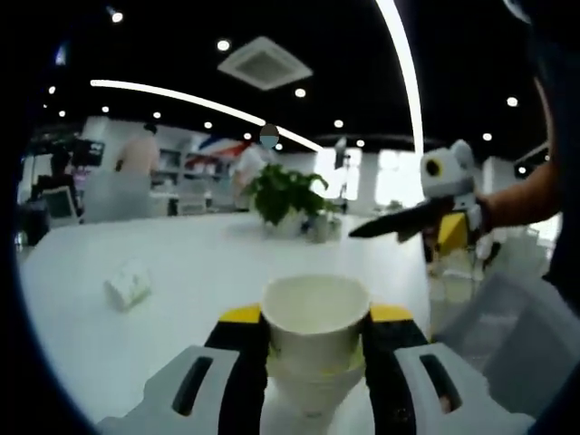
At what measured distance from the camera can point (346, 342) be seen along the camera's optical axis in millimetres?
77

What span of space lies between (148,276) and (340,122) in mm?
4385

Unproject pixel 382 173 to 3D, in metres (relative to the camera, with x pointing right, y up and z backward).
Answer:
(2.105, 1.417, -5.167)

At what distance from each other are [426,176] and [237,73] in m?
2.75

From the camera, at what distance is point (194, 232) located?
2.196 feet

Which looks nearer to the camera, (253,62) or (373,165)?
(253,62)

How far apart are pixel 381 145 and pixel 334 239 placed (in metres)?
5.34

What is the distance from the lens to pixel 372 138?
4.51m

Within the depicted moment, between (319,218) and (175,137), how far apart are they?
5213 millimetres

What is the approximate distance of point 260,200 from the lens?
75.7 centimetres

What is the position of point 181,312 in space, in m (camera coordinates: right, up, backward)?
(-0.196, -0.137, -0.224)

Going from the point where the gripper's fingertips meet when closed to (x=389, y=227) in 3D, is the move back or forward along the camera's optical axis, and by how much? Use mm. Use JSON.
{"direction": "forward", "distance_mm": 127}

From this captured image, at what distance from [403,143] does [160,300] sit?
5.91 meters

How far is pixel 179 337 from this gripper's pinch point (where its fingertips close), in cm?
19.8

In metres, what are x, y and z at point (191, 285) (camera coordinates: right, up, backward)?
(-0.228, -0.120, -0.309)

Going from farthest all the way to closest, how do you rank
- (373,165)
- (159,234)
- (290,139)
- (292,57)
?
(290,139), (373,165), (292,57), (159,234)

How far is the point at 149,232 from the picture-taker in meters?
0.56

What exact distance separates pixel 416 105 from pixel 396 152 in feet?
9.59

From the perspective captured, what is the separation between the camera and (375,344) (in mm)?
64

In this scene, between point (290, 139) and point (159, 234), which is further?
point (290, 139)

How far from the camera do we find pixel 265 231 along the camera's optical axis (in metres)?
0.86

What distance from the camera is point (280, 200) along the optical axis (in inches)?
28.10

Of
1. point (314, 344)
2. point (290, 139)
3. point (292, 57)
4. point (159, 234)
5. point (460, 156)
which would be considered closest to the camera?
point (314, 344)

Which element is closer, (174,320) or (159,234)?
(174,320)

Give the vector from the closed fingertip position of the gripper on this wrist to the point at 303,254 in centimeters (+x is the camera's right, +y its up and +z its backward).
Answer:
(-1.8, -4.8, -47.8)

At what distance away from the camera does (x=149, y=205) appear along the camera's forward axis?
779 millimetres

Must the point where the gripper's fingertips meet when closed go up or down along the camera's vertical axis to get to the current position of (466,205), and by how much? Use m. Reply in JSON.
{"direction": "up", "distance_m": 0.070}
